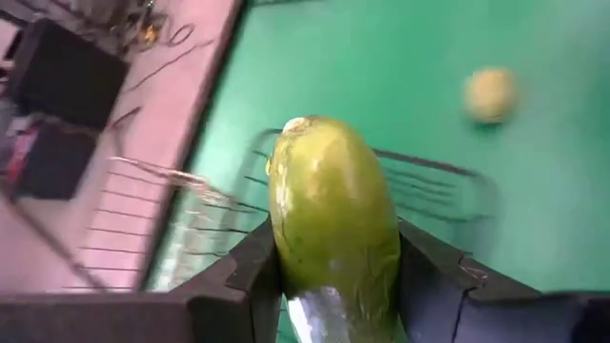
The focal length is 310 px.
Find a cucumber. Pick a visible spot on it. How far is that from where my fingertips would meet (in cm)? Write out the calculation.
Where the fingertips would meet: at (336, 228), depth ≈ 11.0 cm
Cucumber: at (334, 215), depth ≈ 7.5 cm
Forward = object depth - fingertip depth = 7.5 - 11.0 = -3.5 cm
Right of the fingertips ≈ -0.4 cm
Down from the fingertips ≈ -0.9 cm
Straight-line distance = √(forward² + right² + down²) = √((-3.5)² + (-0.4)² + (-0.9)²) = 3.6 cm
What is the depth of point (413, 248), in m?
0.080
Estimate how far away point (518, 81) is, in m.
0.334
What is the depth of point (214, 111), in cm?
53.8
